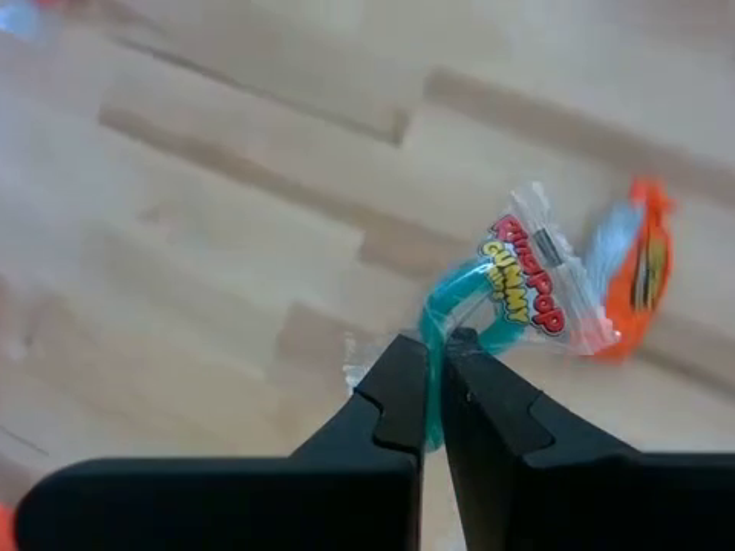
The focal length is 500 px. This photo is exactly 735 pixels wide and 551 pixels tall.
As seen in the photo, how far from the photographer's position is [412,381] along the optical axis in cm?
7.9

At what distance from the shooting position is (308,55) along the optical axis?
24.8cm

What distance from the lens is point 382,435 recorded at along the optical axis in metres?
0.063

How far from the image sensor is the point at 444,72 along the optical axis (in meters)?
0.236

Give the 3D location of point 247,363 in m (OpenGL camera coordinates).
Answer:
(-0.058, -0.043, -0.247)

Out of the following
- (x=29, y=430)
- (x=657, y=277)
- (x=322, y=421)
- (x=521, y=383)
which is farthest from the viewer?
(x=29, y=430)

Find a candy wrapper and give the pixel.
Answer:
(529, 291)

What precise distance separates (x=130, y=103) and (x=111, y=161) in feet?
0.104

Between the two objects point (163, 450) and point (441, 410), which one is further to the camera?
point (163, 450)

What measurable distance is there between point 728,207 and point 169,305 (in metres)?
0.267

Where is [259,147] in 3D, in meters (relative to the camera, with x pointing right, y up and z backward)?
(-0.053, 0.063, -0.251)

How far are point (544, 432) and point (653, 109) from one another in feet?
0.700

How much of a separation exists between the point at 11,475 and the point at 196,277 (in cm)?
14.2

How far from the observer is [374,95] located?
0.793 ft

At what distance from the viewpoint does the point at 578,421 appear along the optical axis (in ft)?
0.212

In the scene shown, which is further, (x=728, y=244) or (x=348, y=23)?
(x=348, y=23)

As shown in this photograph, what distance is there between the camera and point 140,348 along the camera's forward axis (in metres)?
0.257

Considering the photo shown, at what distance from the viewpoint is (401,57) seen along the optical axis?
0.240 meters
